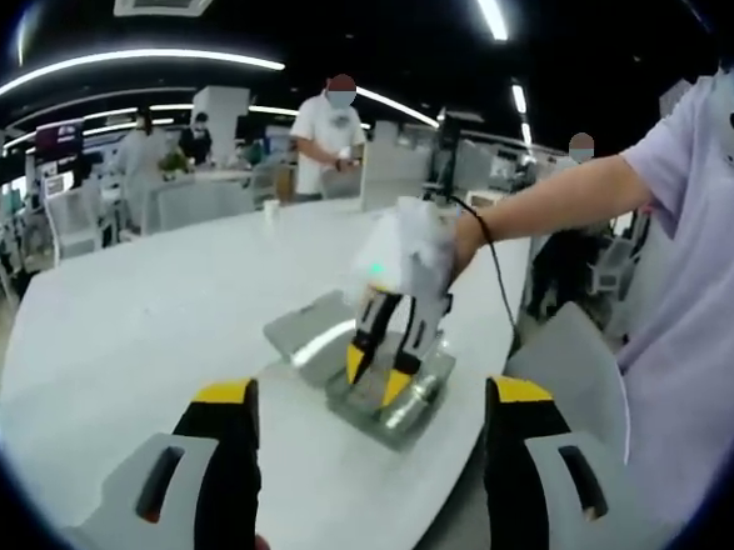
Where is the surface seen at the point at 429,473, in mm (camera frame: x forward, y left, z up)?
(240, -72, -231)

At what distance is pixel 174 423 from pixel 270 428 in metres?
0.136

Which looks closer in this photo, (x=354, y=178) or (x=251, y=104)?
(x=354, y=178)

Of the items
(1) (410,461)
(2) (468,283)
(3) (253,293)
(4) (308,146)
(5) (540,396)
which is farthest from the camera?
(4) (308,146)

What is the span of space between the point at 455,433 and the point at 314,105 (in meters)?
1.854

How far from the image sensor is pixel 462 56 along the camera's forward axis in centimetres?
273.9

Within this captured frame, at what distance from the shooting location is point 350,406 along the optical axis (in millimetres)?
294

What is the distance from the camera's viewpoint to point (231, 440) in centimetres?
6.2

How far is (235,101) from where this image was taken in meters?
4.382

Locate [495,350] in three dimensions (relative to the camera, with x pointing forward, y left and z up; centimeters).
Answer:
(45.6, -24.7, -14.7)

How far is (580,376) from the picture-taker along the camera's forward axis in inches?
9.30

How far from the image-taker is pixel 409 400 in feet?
0.970

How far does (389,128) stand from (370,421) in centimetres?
574.1

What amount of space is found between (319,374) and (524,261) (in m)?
0.983

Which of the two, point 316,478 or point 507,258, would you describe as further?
point 507,258

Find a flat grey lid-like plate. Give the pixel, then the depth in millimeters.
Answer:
(310, 330), 380 millimeters

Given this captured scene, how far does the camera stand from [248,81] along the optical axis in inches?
166.31

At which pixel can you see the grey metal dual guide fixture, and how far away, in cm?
[393, 398], 24.9 cm

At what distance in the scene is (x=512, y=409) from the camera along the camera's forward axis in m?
0.078
